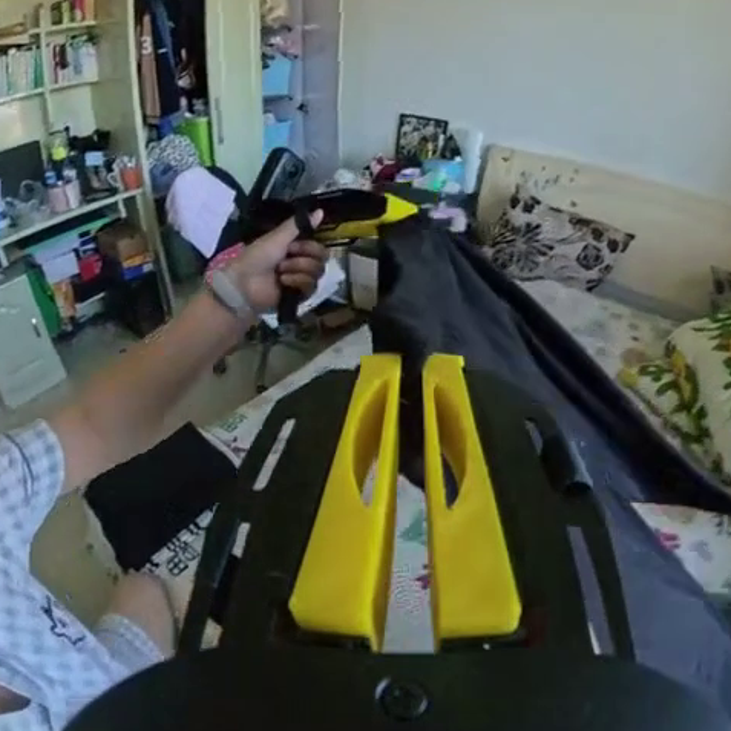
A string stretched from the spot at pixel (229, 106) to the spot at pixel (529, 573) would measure 3.025 m.
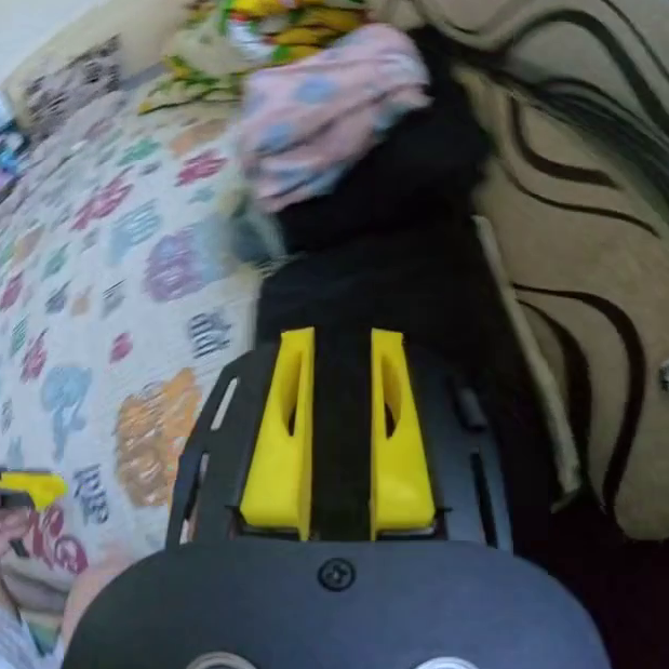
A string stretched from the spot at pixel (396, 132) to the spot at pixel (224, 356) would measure 0.358 m.
